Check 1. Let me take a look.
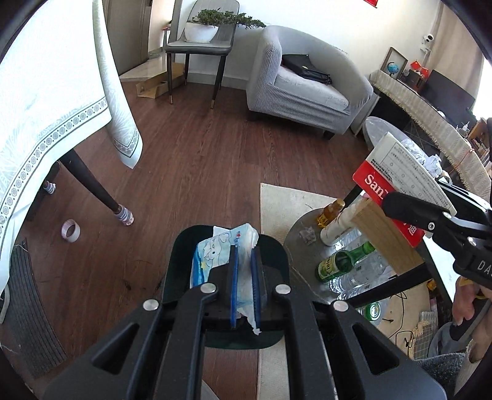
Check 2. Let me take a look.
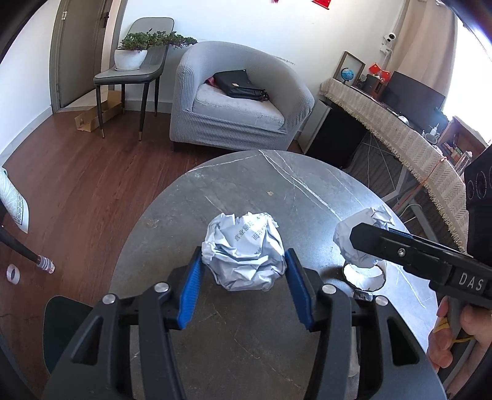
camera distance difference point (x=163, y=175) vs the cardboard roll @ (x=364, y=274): 72.3 cm.
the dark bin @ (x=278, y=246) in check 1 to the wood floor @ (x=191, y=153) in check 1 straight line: 67.1 cm.
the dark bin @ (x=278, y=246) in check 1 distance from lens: 36.5 cm.
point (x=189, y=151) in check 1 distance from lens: 86.2 cm.
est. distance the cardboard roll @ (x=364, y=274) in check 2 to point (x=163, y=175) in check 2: 93.1 cm.
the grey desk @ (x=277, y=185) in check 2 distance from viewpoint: 23.4 cm.
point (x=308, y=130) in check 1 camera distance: 124.8 cm.
